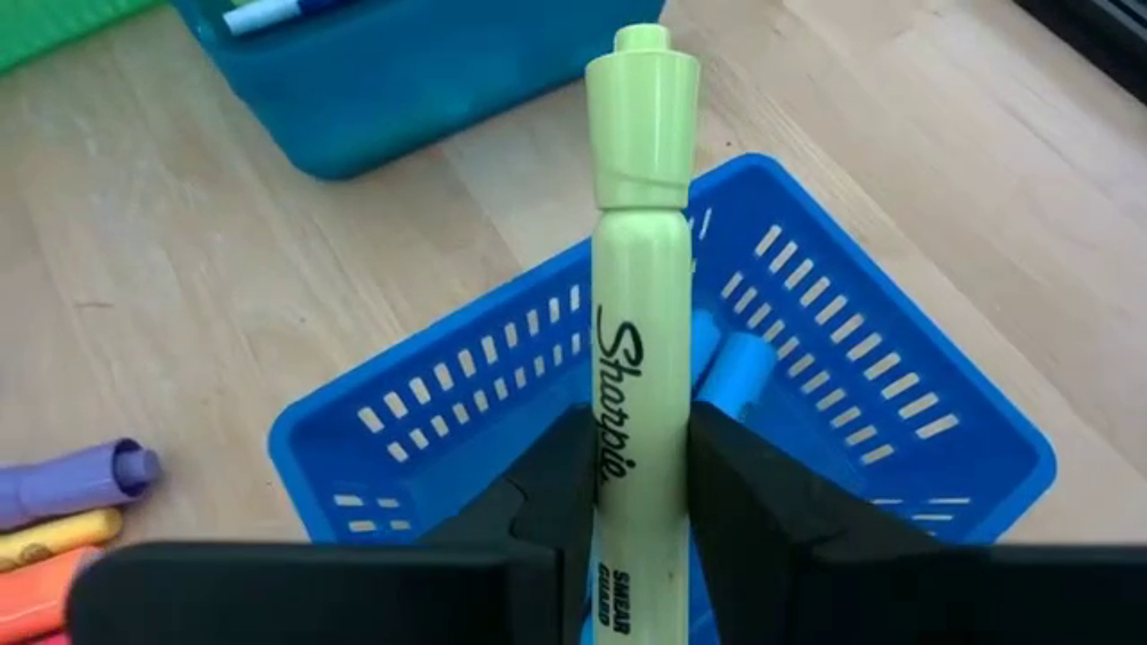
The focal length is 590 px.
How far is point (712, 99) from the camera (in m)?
0.255
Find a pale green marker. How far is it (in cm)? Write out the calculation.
Location: (640, 269)
Endpoints: (592, 334), (690, 334)
Size in pixels = 690 - 592 = 98 px
Real size ≈ 1.7 cm
Distance from the camera = focal length * real size / size in pixels = 590 * 1.7 / 98 = 10.2 cm
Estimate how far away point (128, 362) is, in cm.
19.3
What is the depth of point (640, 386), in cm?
9.6
